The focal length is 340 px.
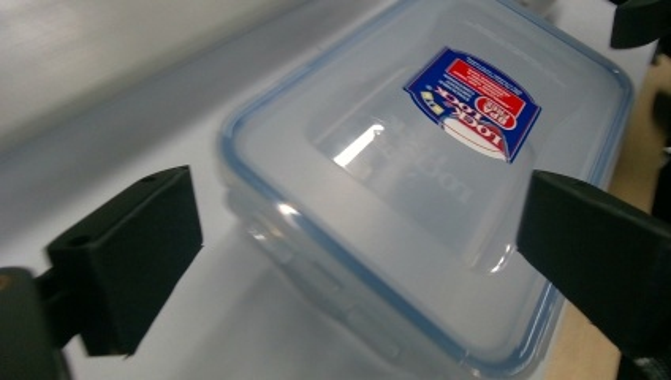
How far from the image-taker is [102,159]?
167mm

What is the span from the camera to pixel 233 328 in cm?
14.5

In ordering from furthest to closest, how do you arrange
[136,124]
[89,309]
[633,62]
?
[633,62], [136,124], [89,309]

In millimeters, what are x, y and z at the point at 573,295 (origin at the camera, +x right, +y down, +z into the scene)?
(54, 24, 77)

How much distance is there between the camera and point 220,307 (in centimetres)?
14.7

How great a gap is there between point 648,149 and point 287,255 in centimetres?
31.6

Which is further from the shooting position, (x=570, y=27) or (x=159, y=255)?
(x=570, y=27)

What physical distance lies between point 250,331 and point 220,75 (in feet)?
0.490

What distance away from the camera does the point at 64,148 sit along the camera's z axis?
165 mm

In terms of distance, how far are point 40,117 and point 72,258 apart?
15.0 centimetres

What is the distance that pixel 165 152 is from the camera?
177mm

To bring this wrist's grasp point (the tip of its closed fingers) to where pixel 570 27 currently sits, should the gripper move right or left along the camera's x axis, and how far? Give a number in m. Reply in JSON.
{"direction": "right", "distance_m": 0.229}

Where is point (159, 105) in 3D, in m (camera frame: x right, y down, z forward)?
(-0.098, -0.047, 0.189)

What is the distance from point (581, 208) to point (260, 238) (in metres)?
0.130

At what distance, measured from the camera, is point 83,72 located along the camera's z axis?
0.562 ft

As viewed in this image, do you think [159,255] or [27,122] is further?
[27,122]

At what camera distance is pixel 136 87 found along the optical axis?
191 millimetres

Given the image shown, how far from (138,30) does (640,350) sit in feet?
0.798

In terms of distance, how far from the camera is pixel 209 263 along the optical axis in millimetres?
155

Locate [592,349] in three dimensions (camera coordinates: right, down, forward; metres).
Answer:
(0.139, 0.086, 0.185)

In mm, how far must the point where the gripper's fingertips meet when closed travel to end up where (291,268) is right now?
69

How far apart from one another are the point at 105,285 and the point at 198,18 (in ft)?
0.644

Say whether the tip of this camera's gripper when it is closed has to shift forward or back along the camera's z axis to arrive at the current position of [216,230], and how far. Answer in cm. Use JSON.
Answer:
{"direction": "forward", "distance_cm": 5.2}

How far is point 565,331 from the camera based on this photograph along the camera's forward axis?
0.184 m

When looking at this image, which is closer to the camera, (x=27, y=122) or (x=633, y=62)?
(x=27, y=122)

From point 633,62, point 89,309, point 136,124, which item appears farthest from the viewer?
point 633,62

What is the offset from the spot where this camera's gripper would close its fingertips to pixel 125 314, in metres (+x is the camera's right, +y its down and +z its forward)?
(-0.049, 0.021, -0.047)
